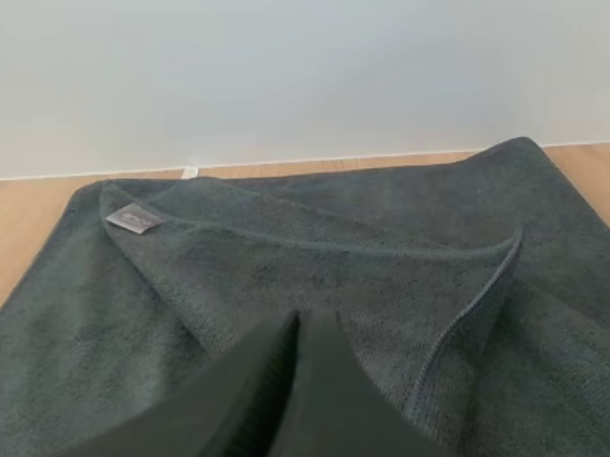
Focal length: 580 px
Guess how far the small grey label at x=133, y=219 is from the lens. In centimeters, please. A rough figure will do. 43 centimeters
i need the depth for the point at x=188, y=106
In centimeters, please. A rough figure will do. 48 centimeters
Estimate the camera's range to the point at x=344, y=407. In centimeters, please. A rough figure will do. 8 centimeters
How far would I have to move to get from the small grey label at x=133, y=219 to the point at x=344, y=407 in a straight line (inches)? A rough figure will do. 15 inches
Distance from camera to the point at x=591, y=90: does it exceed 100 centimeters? no
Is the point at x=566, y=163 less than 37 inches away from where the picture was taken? yes
